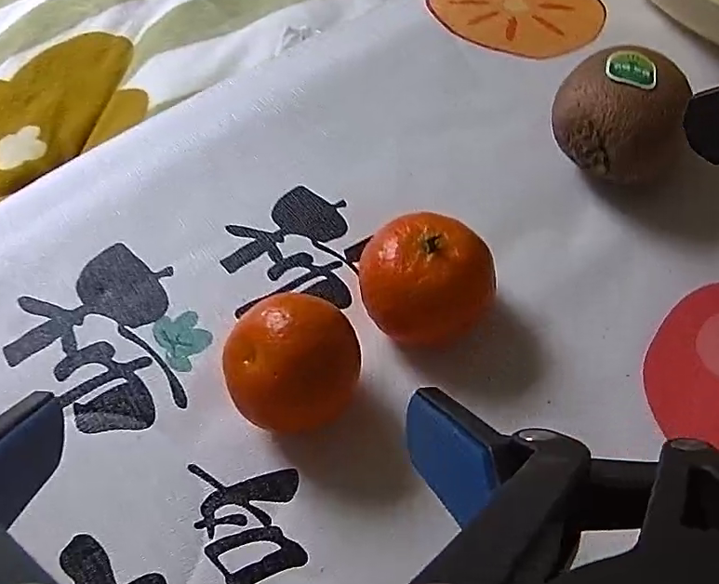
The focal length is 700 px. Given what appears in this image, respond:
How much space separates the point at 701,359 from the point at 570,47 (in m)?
0.153

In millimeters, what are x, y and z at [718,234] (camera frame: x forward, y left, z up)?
(221, -128, 18)

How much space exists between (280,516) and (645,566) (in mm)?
122

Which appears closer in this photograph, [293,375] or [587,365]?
[293,375]

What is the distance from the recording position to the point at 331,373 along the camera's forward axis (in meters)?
0.177

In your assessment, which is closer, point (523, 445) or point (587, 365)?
point (523, 445)

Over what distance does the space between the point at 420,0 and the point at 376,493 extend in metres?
0.233

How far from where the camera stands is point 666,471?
3.73 inches

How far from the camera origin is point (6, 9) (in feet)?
2.218

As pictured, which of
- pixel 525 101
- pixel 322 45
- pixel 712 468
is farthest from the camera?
pixel 322 45

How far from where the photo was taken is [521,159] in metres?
0.246

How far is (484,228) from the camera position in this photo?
229 mm

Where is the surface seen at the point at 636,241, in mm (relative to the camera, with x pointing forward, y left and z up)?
(222, -95, 16)

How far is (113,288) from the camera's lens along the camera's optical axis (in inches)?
8.70

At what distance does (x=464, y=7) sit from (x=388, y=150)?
0.337 feet

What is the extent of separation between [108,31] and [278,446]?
22.67 inches

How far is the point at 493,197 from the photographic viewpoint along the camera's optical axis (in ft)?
0.774

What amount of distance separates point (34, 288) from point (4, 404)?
4.6cm

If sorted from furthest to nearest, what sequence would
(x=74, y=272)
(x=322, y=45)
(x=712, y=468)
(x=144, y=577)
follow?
(x=322, y=45), (x=74, y=272), (x=144, y=577), (x=712, y=468)

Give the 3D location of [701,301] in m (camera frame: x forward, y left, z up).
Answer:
(0.207, -0.112, -0.005)

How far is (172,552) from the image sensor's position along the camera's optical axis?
17.0 cm

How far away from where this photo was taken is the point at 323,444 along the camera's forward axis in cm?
18.8

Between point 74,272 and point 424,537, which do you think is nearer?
point 424,537
